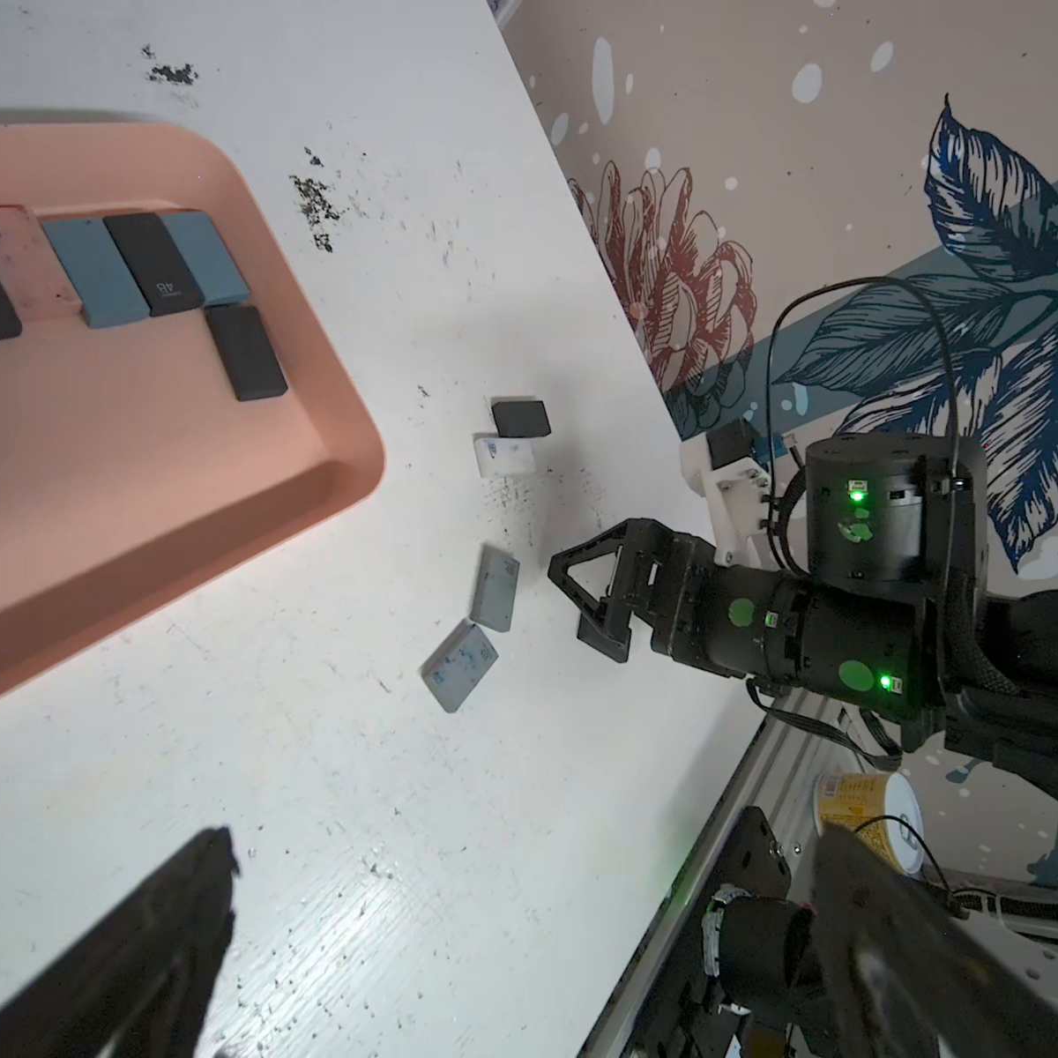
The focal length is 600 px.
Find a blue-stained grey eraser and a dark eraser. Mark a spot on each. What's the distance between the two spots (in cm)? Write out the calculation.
Blue-stained grey eraser: at (197, 236), depth ≈ 30.3 cm
Dark eraser: at (237, 324), depth ≈ 30.5 cm
Gap in the image plane ≈ 4.6 cm
Depth gap = 30.5 - 30.3 = 0.2 cm
Distance = sqrt(gap in the image plane^2 + depth gap^2) = sqrt(4.6^2 + 0.2^2) = 4.6 cm
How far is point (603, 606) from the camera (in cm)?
34.0
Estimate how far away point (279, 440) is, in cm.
31.5
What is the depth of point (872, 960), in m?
0.08
